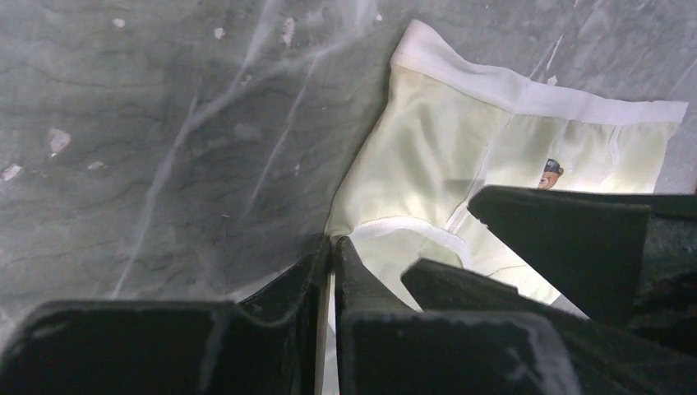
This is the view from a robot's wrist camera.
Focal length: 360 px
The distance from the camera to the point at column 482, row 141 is 16.7 centimeters.
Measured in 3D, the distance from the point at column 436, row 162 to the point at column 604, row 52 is 12.4 centimeters.
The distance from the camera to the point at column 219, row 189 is 11.7 centimeters.
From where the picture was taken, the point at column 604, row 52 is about 19.2 centimeters away.
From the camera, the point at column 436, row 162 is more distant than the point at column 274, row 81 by 5.0 centimeters.
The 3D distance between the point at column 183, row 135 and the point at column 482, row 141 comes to 12.9 centimeters.
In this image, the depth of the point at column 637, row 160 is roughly 26.4 centimeters.
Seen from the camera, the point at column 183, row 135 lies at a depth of 10.3 centimeters.
